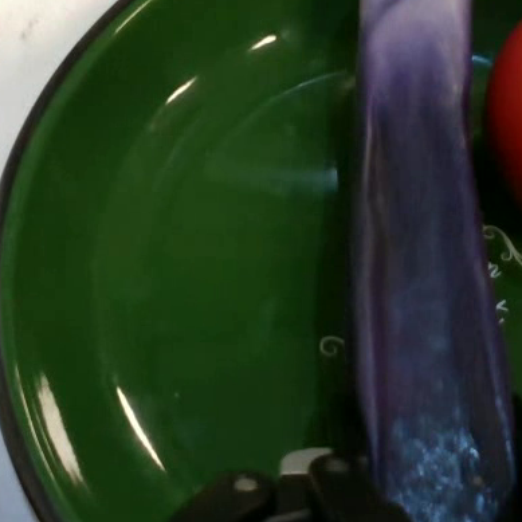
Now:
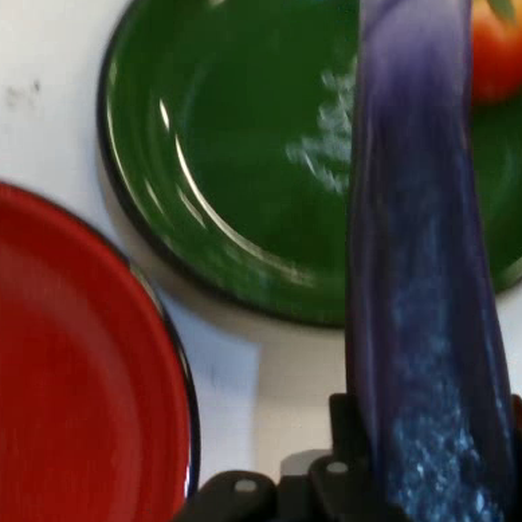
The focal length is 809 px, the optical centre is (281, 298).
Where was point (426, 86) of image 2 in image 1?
moved
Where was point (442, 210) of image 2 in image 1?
moved
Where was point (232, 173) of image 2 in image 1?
[233, 402]
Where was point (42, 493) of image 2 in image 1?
out of view
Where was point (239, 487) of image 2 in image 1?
on the gripper
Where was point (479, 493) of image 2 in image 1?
moved
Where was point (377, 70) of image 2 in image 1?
moved
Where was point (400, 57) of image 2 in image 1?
moved
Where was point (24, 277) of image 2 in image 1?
out of view
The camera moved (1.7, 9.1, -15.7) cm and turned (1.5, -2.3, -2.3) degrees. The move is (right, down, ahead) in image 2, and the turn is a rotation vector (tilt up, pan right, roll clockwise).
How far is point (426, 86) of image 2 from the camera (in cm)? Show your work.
Same point in image 1: it moved, so can't triangulate
Depth ≈ 17.7 cm
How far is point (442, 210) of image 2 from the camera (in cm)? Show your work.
Same point in image 1: it moved, so can't triangulate
Depth ≈ 17.0 cm
